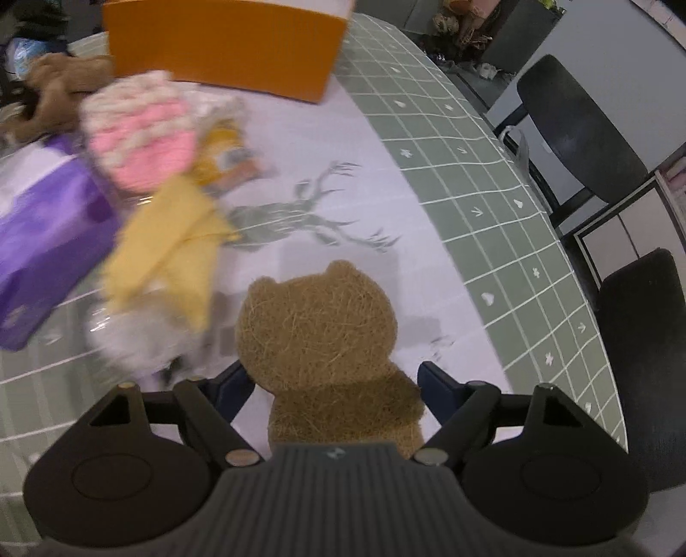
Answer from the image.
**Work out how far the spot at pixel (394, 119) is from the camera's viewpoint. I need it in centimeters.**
~36.8 centimeters.

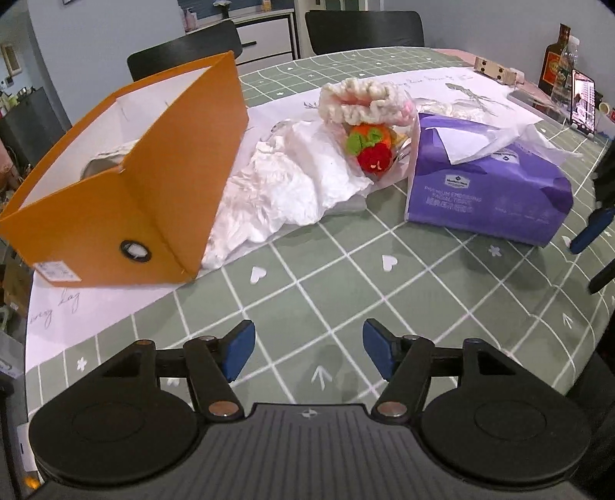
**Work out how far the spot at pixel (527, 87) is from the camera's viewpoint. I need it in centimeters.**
~52.2 centimeters.

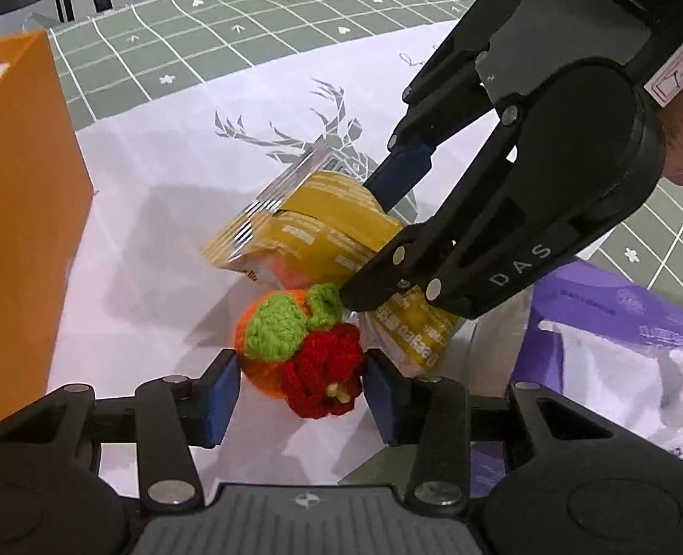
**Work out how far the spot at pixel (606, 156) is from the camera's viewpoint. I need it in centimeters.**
~9.1 centimeters.

